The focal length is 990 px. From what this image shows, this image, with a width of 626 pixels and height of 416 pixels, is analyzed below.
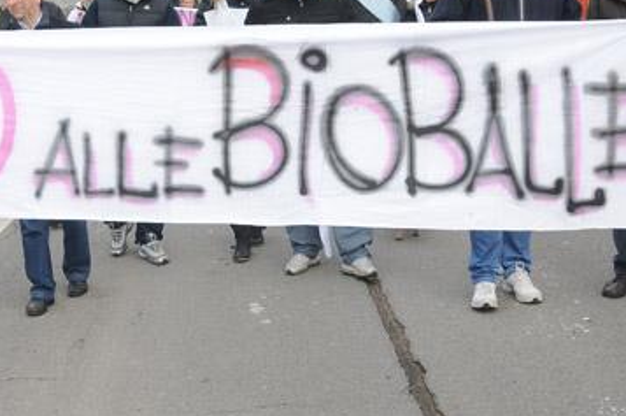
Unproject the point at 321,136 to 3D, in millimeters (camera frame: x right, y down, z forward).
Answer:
(34, -299, 4136)

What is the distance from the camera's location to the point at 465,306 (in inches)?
227

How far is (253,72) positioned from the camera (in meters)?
4.11

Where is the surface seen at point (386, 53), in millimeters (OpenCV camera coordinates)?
(298, -630, 4071)

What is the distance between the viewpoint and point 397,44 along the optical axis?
4057mm

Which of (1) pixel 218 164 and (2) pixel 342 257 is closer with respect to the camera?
(1) pixel 218 164

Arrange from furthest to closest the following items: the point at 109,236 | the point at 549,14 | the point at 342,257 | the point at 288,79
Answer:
the point at 109,236 > the point at 342,257 > the point at 549,14 > the point at 288,79

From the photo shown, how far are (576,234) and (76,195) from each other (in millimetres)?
4232

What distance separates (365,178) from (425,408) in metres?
1.03

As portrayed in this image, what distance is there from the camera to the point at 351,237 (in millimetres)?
6412

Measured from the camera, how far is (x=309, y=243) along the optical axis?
6557 mm

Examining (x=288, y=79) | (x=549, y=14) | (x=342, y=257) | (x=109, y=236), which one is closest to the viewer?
(x=288, y=79)

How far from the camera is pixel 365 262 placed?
6354mm

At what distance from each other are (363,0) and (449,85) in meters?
2.57

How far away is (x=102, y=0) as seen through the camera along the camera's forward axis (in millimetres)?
6104

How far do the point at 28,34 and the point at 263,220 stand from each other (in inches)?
50.6

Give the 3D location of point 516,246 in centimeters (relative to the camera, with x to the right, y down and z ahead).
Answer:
(115, 21, 588)

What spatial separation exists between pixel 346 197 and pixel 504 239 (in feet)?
6.47

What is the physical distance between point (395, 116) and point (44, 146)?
4.92ft

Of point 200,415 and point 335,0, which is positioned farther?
point 335,0

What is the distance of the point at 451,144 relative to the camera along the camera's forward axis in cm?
412

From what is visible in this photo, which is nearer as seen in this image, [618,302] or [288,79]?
[288,79]

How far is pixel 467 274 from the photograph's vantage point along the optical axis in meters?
6.44
